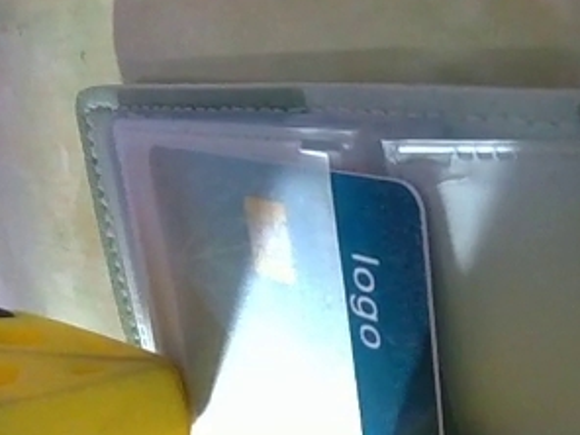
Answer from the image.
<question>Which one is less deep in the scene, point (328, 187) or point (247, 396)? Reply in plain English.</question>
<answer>Point (328, 187) and point (247, 396) differ in depth, and the closer of them is point (328, 187).</answer>
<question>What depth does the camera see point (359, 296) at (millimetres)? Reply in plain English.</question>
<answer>The camera sees point (359, 296) at a depth of 94 millimeters.</answer>
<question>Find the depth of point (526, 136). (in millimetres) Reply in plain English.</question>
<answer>The depth of point (526, 136) is 73 millimeters.</answer>
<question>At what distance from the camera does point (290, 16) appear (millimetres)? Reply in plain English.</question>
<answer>The depth of point (290, 16) is 101 millimeters.</answer>
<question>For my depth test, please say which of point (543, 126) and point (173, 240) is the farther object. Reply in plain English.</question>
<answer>Comparing how far point (543, 126) and point (173, 240) are from the camera, the farther is point (173, 240).</answer>
